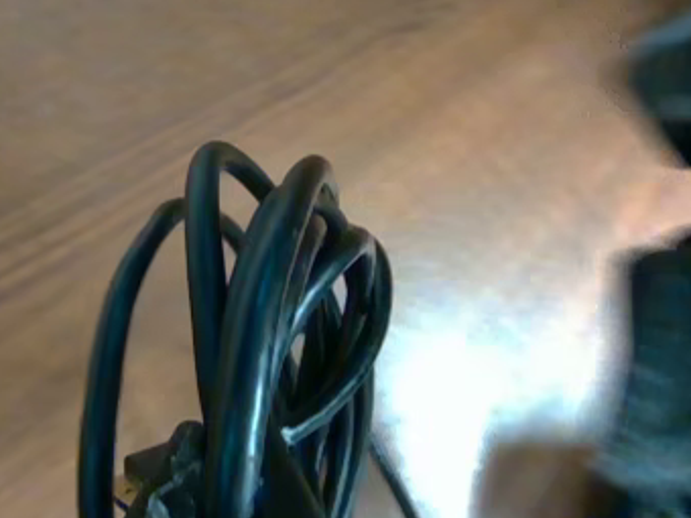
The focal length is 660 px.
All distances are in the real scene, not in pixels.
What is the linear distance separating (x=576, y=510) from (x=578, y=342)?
0.114 m

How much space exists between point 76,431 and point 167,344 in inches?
2.48

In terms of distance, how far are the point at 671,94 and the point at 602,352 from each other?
13.30 inches

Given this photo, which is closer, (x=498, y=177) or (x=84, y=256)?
(x=84, y=256)

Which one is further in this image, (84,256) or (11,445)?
(84,256)

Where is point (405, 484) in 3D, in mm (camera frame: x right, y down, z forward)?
(31, 124, 381)

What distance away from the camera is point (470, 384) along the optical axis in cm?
43.1

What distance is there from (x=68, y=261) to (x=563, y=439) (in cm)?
32.9

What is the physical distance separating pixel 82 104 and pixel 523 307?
321 millimetres

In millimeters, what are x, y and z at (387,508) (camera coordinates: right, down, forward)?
(20, 134, 369)

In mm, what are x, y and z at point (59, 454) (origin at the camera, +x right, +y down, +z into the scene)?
(-131, 90, 290)

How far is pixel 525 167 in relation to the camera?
54.2 cm

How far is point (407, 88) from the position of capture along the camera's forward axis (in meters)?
0.506

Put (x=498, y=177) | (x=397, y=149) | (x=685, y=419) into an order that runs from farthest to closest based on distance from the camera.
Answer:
1. (x=498, y=177)
2. (x=397, y=149)
3. (x=685, y=419)

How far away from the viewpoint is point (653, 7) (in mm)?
763

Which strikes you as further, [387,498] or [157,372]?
[387,498]

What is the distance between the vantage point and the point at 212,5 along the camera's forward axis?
1.438 feet

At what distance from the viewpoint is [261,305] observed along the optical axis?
0.083m

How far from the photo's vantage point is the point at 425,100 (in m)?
0.512

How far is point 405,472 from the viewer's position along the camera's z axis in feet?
1.259

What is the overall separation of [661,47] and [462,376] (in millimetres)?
271

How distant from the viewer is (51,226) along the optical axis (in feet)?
1.066

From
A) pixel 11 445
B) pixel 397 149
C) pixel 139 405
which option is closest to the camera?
pixel 11 445
